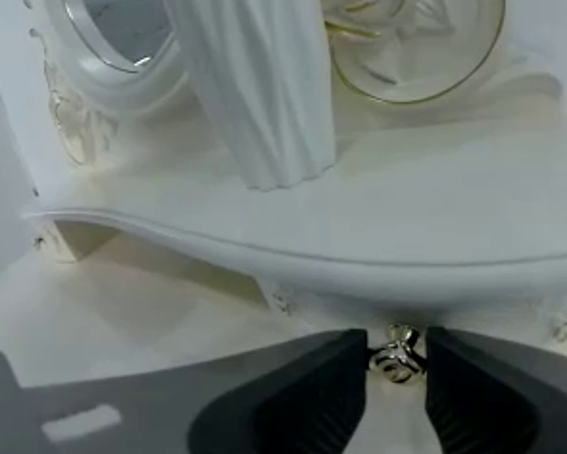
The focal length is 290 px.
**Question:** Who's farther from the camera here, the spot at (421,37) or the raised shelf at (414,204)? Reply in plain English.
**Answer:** Of the spot at (421,37) and the raised shelf at (414,204), the one with the larger depth is the spot at (421,37).

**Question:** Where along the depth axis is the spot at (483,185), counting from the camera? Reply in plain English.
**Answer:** Measured from the camera, the spot at (483,185) is 0.091 metres away.

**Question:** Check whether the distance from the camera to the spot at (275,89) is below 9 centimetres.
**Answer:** no

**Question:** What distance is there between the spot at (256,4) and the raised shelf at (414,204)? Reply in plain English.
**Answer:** The distance of the spot at (256,4) from the raised shelf at (414,204) is about 0.098 metres.

